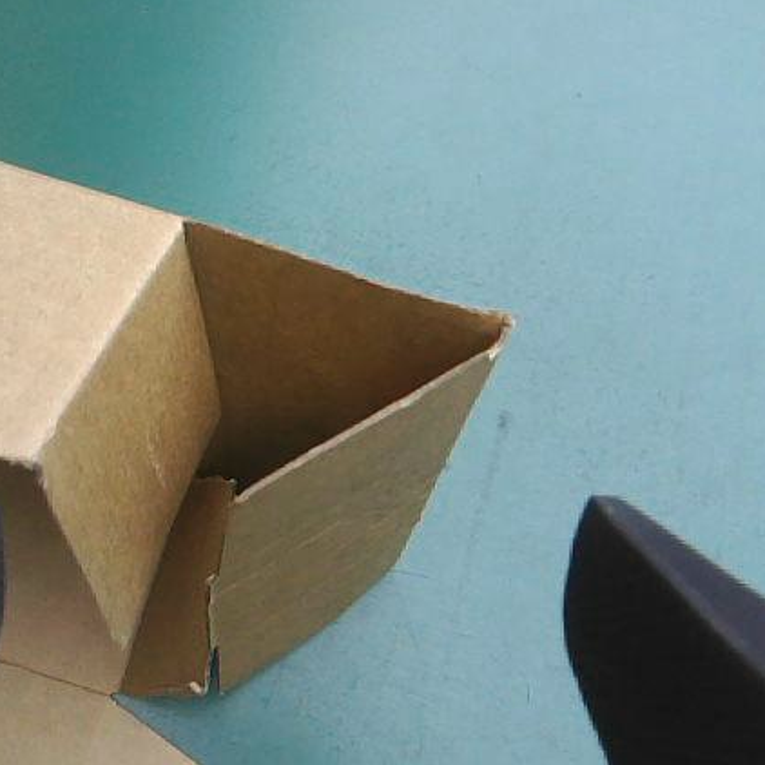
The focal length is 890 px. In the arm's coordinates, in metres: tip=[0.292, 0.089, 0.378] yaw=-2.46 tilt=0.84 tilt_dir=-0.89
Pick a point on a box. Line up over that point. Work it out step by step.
Box: pixel (209, 419)
Spot straight below the gripper: (270, 715)
Gap right in the image ≈ -0.027 m
Gap up in the image ≈ 0.103 m
Image right, in the arm's axes = (cos(yaw), sin(yaw)) = (cos(-2.46), sin(-2.46)) = (-0.777, -0.630)
Image up, in the arm's axes = (-sin(yaw), cos(yaw)) = (0.630, -0.777)
Move = gap right × image right + gap up × image up = -0.027 × (-0.777, -0.630) + 0.103 × (0.630, -0.777) = (0.086, -0.063) m
Goal = tip + move = (0.292, 0.089) + (0.086, -0.063) = (0.378, 0.026) m
Length of the move = √(0.086² + (-0.063)²) = 0.107 m
Lined up before moving (within 0.02 m)? 0.107 ≥ 0.02, so no
